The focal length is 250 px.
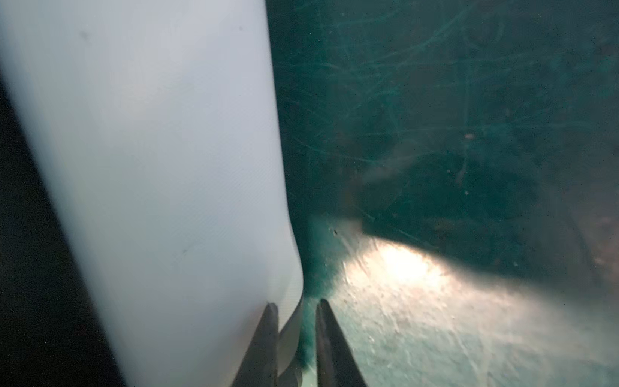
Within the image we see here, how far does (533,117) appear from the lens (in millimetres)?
73

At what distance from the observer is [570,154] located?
7.2 centimetres

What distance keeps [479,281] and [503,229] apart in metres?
0.021

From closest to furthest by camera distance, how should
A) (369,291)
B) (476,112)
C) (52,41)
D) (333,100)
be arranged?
1. (52,41)
2. (476,112)
3. (333,100)
4. (369,291)

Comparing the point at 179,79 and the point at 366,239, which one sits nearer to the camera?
the point at 179,79

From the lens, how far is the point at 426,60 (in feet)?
0.260

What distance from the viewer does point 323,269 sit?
5.29 inches

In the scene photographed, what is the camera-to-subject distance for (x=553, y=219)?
0.079 metres

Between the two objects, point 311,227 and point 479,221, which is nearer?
point 479,221

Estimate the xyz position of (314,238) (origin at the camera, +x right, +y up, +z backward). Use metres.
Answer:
(0.002, -0.020, -0.130)

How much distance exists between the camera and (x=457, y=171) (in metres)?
0.087

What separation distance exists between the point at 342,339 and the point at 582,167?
0.257ft

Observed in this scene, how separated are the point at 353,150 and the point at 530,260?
0.065 m

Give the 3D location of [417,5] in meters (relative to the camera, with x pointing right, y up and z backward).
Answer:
(0.033, 0.054, -0.075)

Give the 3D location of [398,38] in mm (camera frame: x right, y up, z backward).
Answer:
(29, 48, -81)

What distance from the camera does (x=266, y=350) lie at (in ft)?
0.240

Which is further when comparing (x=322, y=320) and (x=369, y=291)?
(x=369, y=291)

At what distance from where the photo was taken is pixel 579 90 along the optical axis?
67 millimetres

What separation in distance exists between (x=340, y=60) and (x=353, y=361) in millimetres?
91

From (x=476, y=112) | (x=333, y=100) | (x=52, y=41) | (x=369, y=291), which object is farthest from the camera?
(x=369, y=291)

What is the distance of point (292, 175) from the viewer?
124 mm

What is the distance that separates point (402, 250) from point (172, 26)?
10.5 cm
